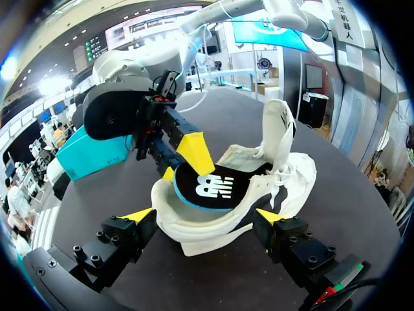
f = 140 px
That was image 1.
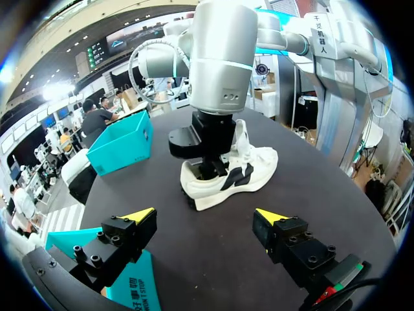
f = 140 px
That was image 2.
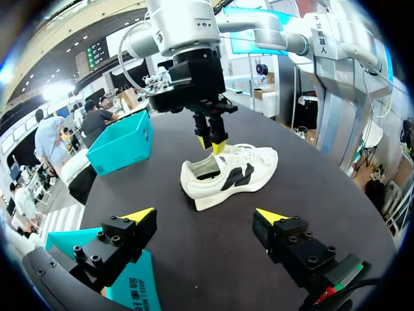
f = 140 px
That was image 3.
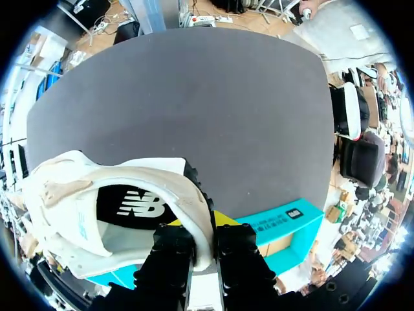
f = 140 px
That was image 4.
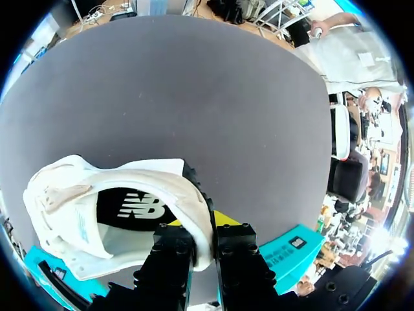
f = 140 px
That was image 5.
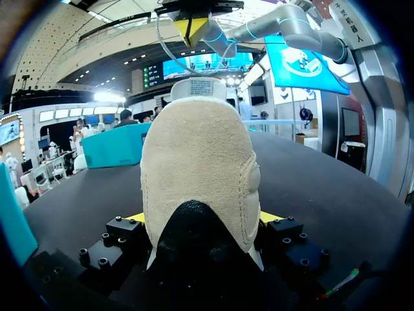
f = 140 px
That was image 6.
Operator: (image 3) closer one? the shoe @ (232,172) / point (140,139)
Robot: the shoe @ (232,172)
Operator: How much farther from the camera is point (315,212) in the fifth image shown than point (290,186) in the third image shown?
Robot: 13 cm
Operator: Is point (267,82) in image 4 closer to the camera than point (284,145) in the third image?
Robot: yes
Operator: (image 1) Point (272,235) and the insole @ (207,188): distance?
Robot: ~7 cm
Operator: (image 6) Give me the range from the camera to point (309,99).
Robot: ~241 cm
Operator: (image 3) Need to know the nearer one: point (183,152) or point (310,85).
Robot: point (183,152)
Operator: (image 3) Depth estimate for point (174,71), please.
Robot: ~18 cm
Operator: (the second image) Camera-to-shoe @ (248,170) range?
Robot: ~32 cm
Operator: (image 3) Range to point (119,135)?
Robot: ~80 cm
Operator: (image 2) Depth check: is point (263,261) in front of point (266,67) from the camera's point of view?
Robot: yes
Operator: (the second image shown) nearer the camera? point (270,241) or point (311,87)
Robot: point (270,241)
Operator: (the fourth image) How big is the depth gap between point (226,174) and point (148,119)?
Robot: ~6 cm
